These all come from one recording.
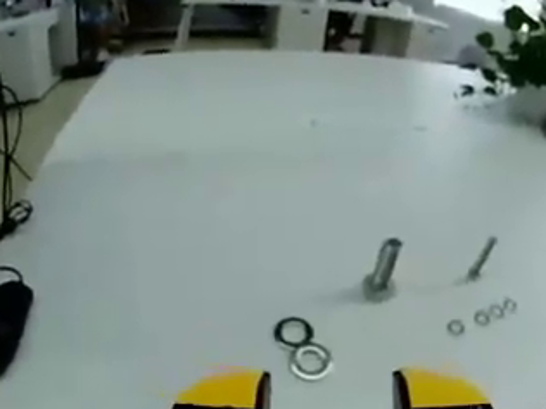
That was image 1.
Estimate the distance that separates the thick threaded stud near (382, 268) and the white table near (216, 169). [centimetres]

29.4 cm

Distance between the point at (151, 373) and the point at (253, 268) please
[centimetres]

15.3 cm

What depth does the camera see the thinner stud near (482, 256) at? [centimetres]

34.9 cm

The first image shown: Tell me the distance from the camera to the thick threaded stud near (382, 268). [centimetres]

32.4 cm

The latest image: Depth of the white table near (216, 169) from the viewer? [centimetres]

52.7 cm

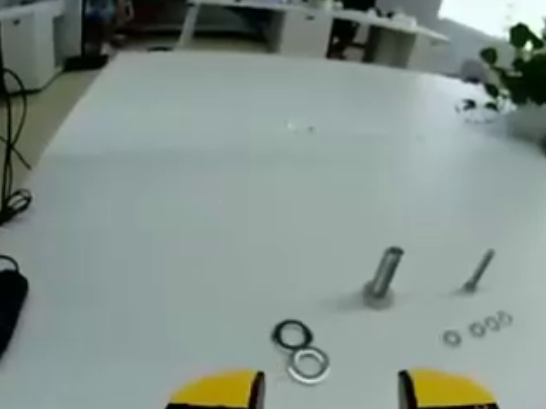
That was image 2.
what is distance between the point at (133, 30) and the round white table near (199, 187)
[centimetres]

494.4 cm

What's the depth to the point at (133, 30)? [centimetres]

440.4 cm

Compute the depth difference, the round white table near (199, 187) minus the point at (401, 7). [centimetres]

-381.3 cm

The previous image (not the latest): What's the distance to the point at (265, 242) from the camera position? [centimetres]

40.9 cm

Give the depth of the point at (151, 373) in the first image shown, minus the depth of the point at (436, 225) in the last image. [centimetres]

-19.6 cm

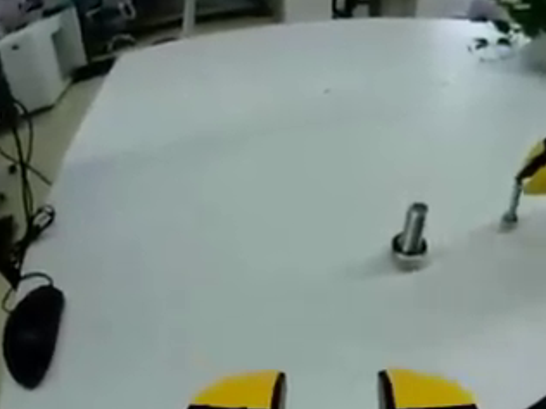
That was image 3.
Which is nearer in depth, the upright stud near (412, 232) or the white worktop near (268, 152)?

the upright stud

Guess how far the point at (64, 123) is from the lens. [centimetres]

267.1 cm

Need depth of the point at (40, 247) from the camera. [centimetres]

40.6 cm

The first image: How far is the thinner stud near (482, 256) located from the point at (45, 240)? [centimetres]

51.3 cm

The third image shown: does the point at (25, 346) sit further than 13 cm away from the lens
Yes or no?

yes

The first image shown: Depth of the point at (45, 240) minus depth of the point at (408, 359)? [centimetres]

10.0 cm

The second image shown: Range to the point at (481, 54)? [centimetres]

88.9 cm

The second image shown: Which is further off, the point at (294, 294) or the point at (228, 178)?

the point at (228, 178)

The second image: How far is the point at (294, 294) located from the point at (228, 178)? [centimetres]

21.6 cm

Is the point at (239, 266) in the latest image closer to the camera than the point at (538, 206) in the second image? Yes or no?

yes

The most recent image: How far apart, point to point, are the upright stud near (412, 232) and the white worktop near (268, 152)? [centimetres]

25.4 cm

